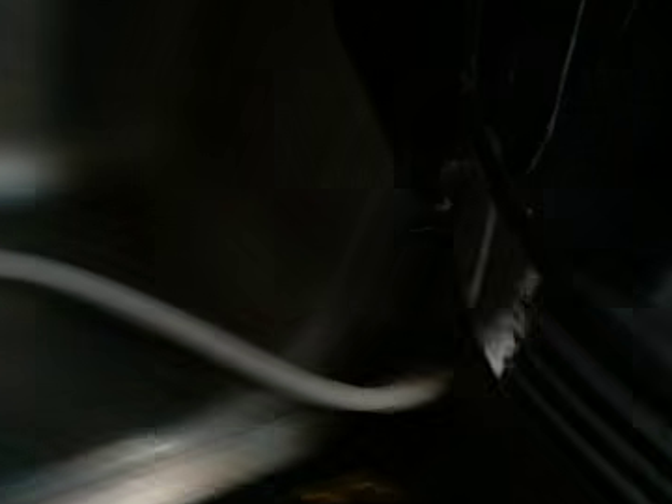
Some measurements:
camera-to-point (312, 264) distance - 354 mm
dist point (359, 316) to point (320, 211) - 53 mm
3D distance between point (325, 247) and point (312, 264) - 11 mm
